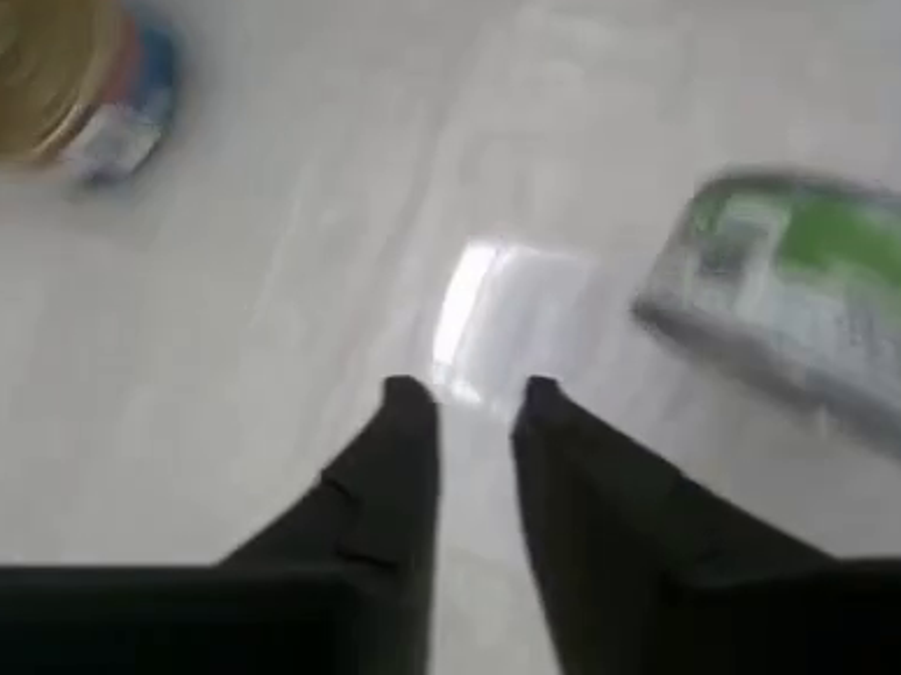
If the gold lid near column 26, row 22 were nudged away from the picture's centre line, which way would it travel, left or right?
left
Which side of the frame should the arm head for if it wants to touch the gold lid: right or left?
left
